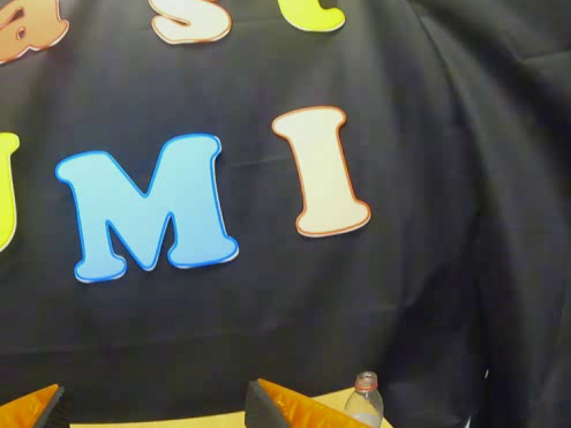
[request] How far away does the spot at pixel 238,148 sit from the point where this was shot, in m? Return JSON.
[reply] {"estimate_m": 0.793}
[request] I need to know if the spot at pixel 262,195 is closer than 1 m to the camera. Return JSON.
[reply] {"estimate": true}
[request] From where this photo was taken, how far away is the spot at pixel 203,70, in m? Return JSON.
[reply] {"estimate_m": 0.790}
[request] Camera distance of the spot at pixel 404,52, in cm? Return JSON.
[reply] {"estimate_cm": 91.8}
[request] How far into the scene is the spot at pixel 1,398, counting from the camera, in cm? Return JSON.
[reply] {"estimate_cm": 57.7}
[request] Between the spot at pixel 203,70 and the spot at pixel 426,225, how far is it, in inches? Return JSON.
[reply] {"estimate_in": 25.9}
